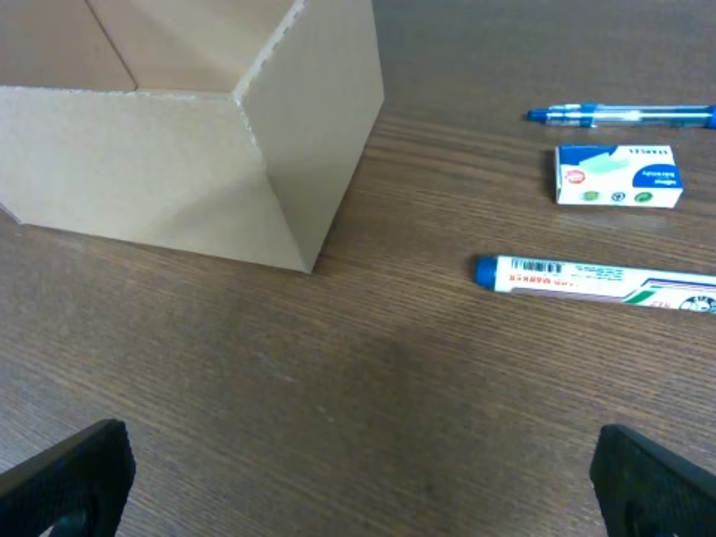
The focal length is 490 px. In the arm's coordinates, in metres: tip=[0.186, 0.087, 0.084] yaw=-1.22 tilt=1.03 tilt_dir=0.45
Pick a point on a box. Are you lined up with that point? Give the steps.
Box: pixel (154, 121)
Spot straight below the gripper: (405, 511)
Error right in the picture ~ -0.076 m
Error up in the picture ~ 0.112 m
Picture right, in the arm's axes = (cos(yaw), sin(yaw)) = (cos(-1.22), sin(-1.22)) = (0.344, -0.939)
Picture up, in the arm's axes = (-sin(yaw), cos(yaw)) = (0.939, 0.344)
Move = error right * picture right + error up * picture up = -0.076 * (0.344, -0.939) + 0.112 * (0.939, 0.344) = (0.079, 0.110) m
Target = tip + move = (0.186, 0.087) + (0.079, 0.110) = (0.265, 0.197) m
Distance to move = sqrt(0.079**2 + 0.110**2) = 0.135 m
Lined up (within 0.02 m)? 0.135 >= 0.02, so no
